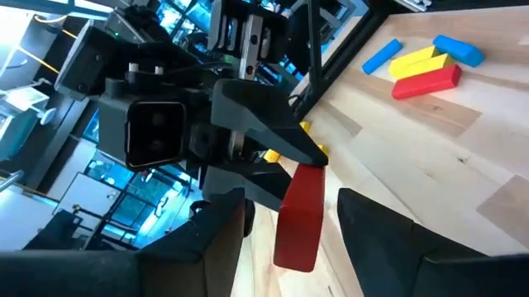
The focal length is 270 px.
Operator: What left-right and up-down translation of the end effector aligns it with the red block near (440, 79), leaving depth alone? No need to be exact.
Robot: right 22 cm, up 2 cm
Operator: Please say distance from gripper finger tip until the yellow block near (441, 61). No need to be exact.
Robot: 37 cm
Operator: depth from camera for the red block near (440, 79)
No need to be exact.
Robot: 35 cm
